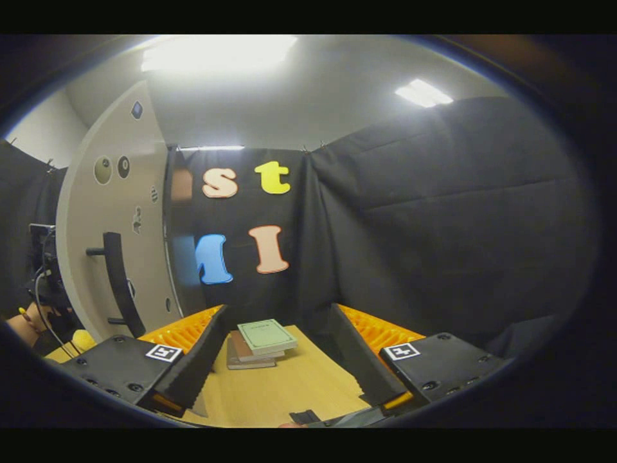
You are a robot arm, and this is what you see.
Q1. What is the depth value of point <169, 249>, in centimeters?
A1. 39.3

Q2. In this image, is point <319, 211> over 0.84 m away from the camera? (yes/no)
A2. Yes.

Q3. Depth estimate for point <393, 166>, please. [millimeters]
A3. 771

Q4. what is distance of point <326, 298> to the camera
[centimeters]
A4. 100.9

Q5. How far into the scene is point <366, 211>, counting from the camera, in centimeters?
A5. 86.9

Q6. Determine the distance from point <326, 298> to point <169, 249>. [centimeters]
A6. 80.7

